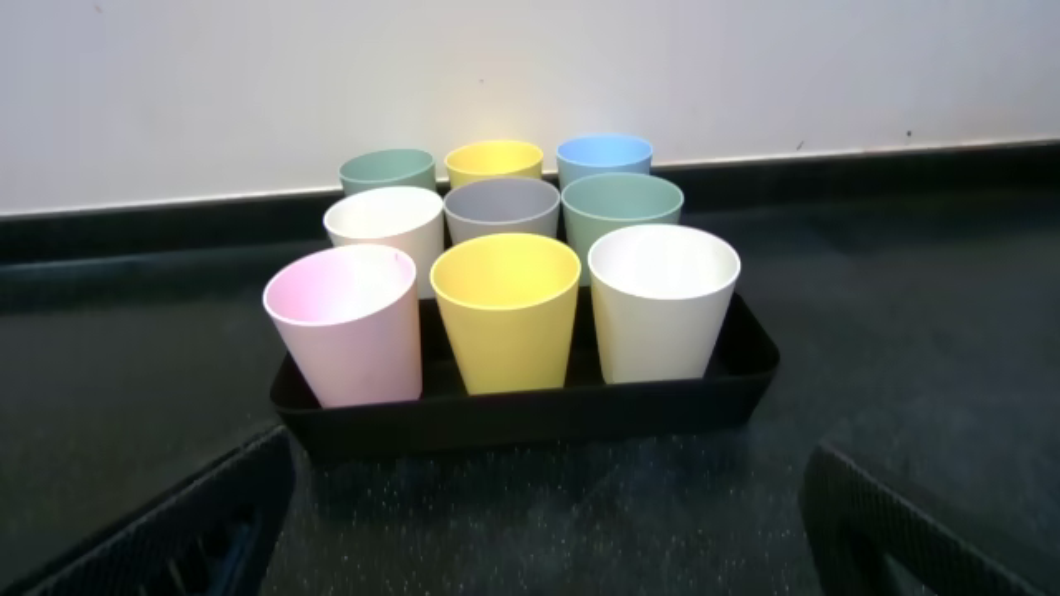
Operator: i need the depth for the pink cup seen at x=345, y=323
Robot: roughly 23.7 cm
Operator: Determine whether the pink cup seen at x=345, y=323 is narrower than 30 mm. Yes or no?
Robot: no
